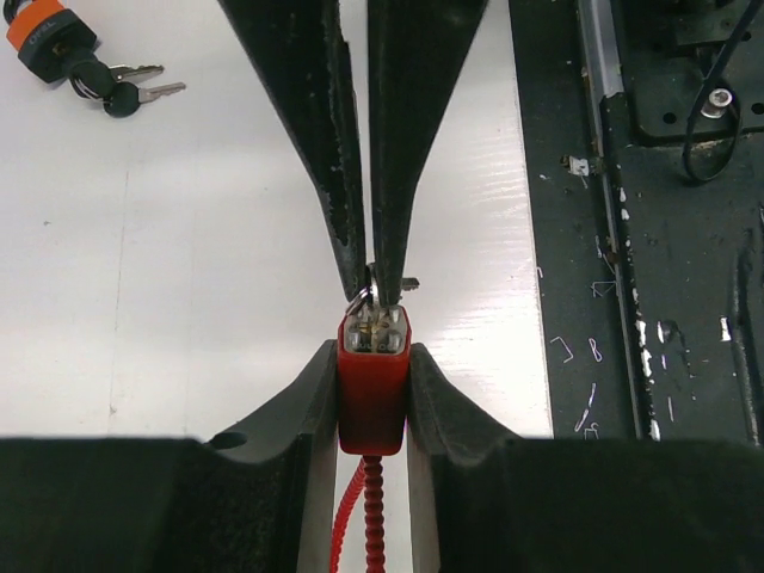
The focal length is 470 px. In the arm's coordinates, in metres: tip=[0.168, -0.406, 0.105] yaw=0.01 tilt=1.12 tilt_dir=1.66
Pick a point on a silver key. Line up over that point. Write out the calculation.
Silver key: pixel (147, 94)
Where the gripper would land: (373, 350)
Gap right in the image ≈ -0.162 m
Gap up in the image ≈ 0.175 m
Image right, in the arm's axes = (cos(yaw), sin(yaw)) = (cos(0.01), sin(0.01)) = (1.000, 0.010)
Image up, in the arm's axes = (-sin(yaw), cos(yaw)) = (-0.010, 1.000)
Move = gap right * image right + gap up * image up = -0.162 * (1.000, 0.010) + 0.175 * (-0.010, 1.000) = (-0.164, 0.173) m
New position = tip + move = (0.168, -0.406) + (-0.164, 0.173) = (0.004, -0.233) m
Length of the move = sqrt((-0.164)^2 + 0.173^2) = 0.238 m
Already lined up (within 0.02 m)? 0.238 >= 0.02, so no
